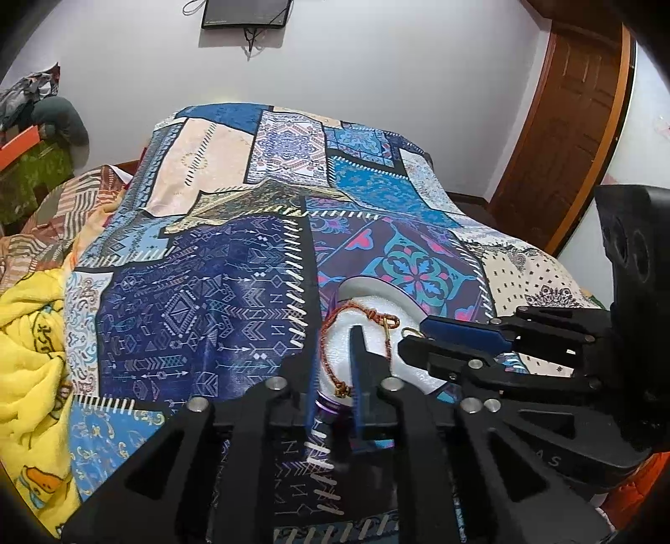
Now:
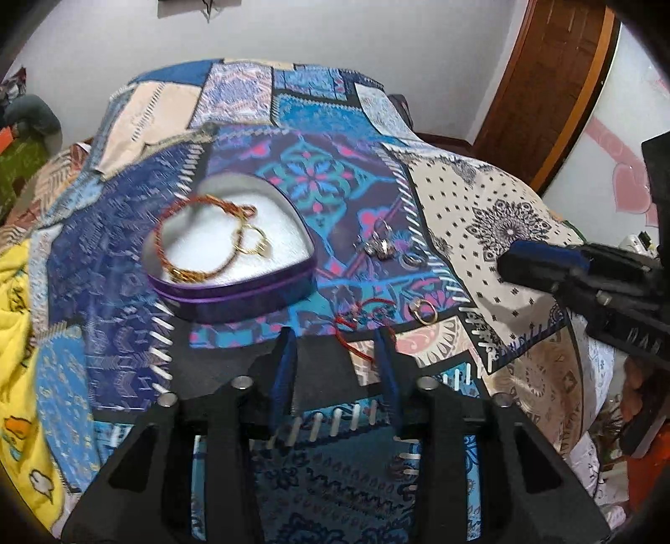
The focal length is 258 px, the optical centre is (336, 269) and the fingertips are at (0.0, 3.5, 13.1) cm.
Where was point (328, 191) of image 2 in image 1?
[432, 293]
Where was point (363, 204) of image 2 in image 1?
[458, 304]
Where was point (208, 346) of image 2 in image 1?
[369, 449]
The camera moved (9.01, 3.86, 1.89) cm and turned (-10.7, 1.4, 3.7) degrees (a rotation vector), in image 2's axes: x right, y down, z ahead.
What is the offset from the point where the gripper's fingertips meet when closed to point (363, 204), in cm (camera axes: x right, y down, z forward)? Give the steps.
Same point in image 1: (458, 304)
Lens distortion: too large to triangulate
Estimated depth ≈ 21.5 cm
Right of the camera ≈ 2.3 cm
Down from the camera ≈ -5.6 cm
Offset = (right, down, depth) - fingertips = (2.3, -5.6, 21.5) - (0.0, 3.5, 13.1) = (2.3, -9.1, 8.4) cm
Between the fingers? no
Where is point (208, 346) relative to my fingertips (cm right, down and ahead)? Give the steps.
Same point in image 1: (369, 449)
Lens distortion: too large to triangulate
Estimated depth ≈ 12.1 cm
Right of the camera ≈ -6.8 cm
Down from the camera ≈ 4.1 cm
Offset = (right, down, depth) - fingertips = (-6.8, 4.1, 12.1) - (0.0, 3.5, 13.1) = (-6.8, 0.6, -1.0) cm
Between the fingers? no
